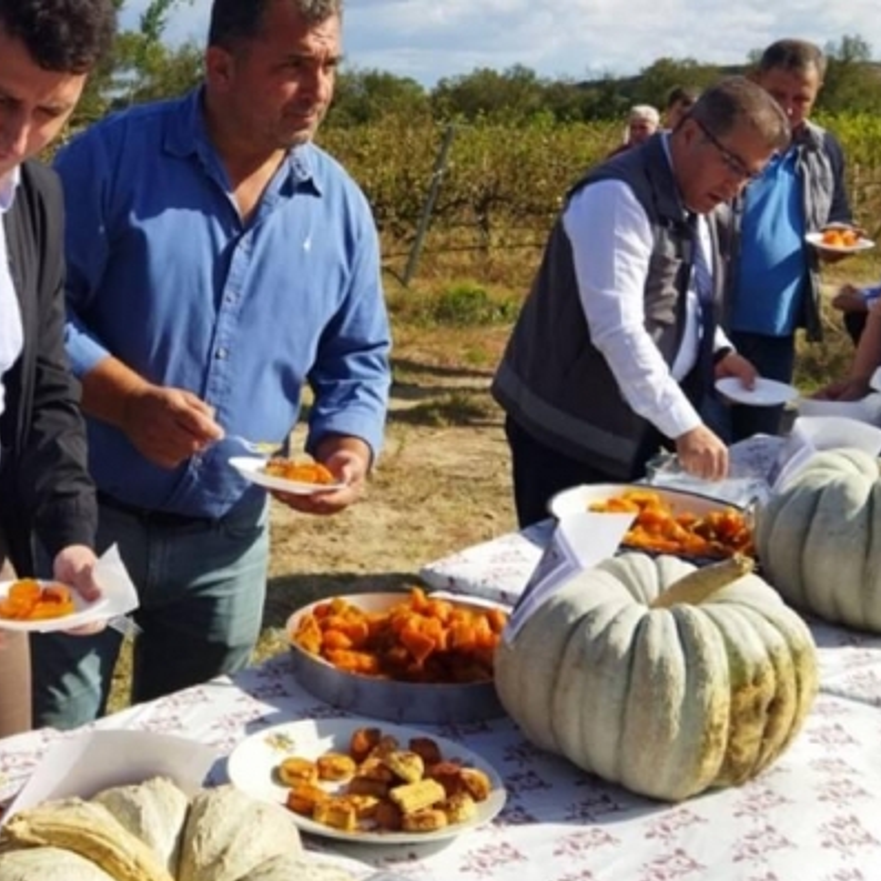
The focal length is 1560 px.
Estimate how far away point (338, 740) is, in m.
1.93
